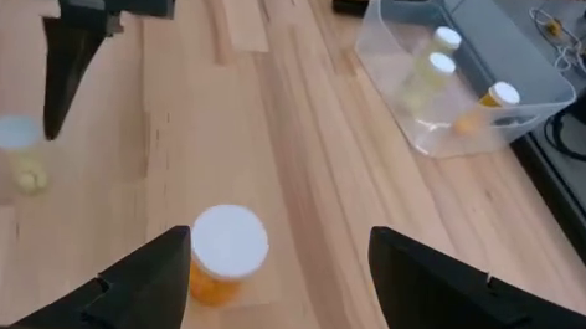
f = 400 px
<question>If the bottle located at 502,97 were shoved straight toward the white cap located at 229,232, which way would it slide in the camera's view, right or left? Format: JSON</question>
<answer>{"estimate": "left"}</answer>
<question>If the picture were flipped upside down, would the white cap located at 229,232 be below the bottle located at 502,97? Format: JSON</question>
<answer>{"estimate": "no"}</answer>
<question>If you convert top-origin pixel y to y-up coordinates using y' = height - y, which has the smaller y', the bottle located at 502,97 or the white cap located at 229,232? Format: JSON</question>
<answer>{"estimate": "the white cap"}</answer>
<question>Sweeping the white cap located at 229,232 farther from the bottle located at 502,97: fingers go on which side of the white cap located at 229,232, left or right, in the camera view? Format: JSON</question>
<answer>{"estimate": "right"}</answer>
<question>If the bottle located at 502,97 were perfectly sharp in this shot, would any blur on the white cap located at 229,232 come from it being behind the focus or in front of the focus? Format: JSON</question>
<answer>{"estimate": "in front of the focus"}</answer>
